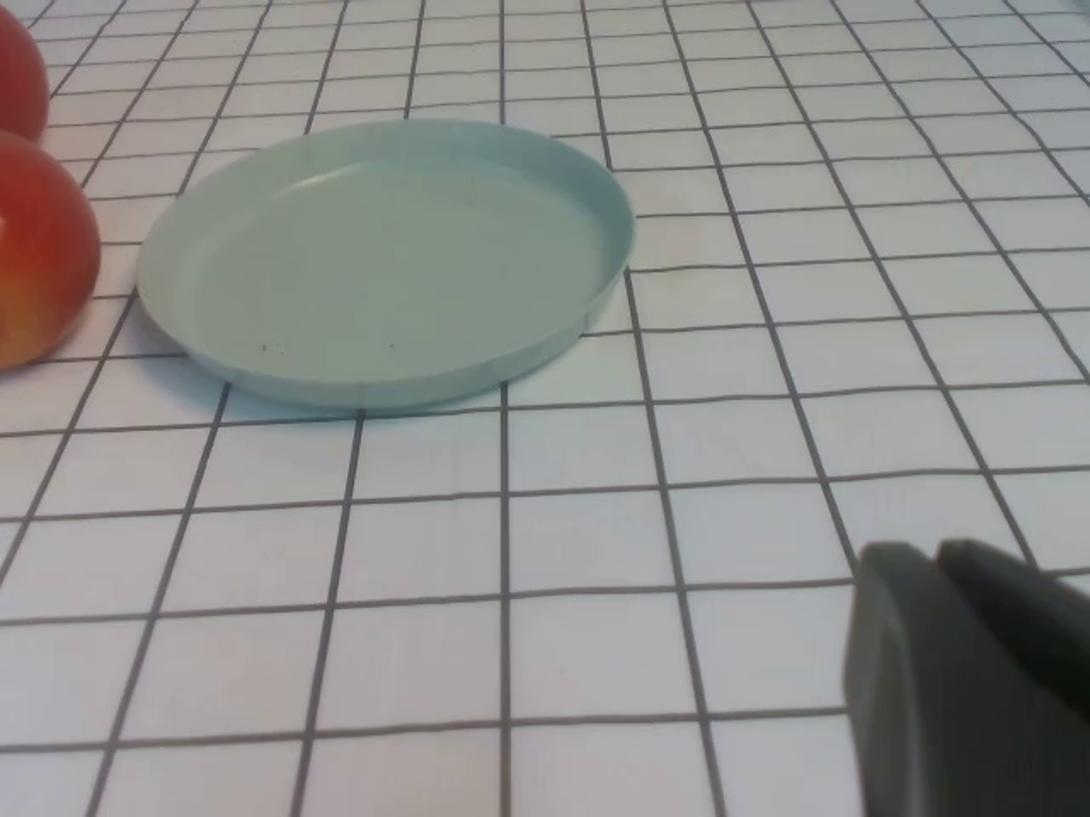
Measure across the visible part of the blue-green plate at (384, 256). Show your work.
Physical span ≈ 19.0 cm
Edge pixels: (138, 287), (632, 246)
Span in the image = √((632 − 138)² + (287 − 246)²) = 496 px
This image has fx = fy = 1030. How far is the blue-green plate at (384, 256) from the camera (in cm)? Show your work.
Depth = focal length × physical span ÷ span in the image = 1030 × 19.0 ÷ 496 = 39.5 cm
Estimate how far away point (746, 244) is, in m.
0.437
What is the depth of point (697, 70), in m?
0.567
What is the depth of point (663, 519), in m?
0.320
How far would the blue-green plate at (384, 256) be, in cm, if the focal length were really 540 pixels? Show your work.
Depth = focal length × physical span ÷ span in the image = 540 × 19.0 ÷ 496 = 20.7 cm
